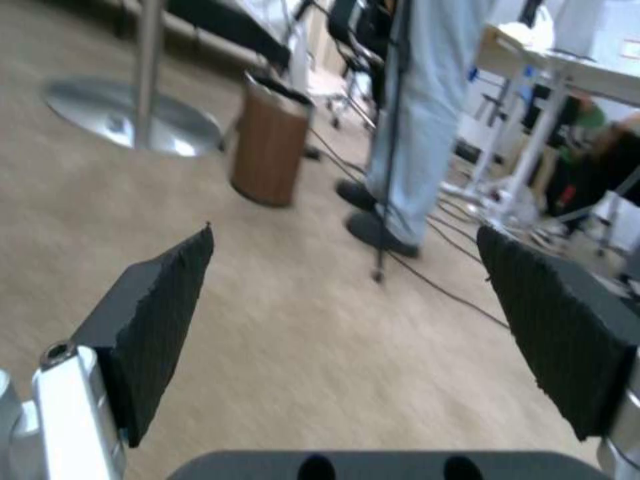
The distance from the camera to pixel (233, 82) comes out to 2.13 m.
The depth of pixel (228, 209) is 0.90 m.
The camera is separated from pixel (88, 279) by 0.55 m.
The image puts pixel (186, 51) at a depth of 2.34 m.
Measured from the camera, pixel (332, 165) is 1.56 m away.
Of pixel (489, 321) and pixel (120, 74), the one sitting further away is pixel (120, 74).
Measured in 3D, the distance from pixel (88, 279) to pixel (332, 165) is 1.15 m.
